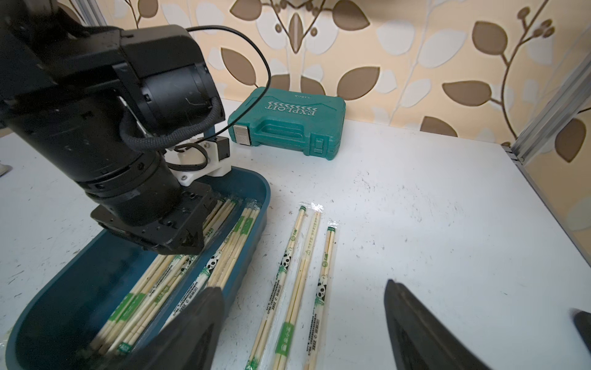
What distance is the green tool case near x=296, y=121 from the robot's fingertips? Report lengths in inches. Roughly 15.7 inches
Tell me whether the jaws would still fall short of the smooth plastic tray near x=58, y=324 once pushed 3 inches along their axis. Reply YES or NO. NO
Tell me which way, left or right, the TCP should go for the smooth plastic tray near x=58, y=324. Left
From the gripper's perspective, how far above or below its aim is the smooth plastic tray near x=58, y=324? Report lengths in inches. 4.6 inches down
